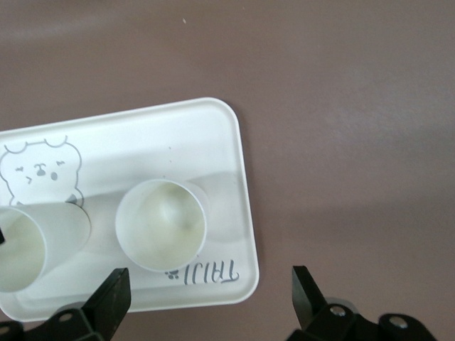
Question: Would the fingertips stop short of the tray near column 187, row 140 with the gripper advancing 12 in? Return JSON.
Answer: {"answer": false}

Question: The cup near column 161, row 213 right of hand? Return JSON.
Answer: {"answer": false}

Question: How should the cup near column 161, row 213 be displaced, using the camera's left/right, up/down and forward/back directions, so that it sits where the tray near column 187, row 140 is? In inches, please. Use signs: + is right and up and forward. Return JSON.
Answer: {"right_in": 1.2, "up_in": 3.2, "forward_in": -0.2}

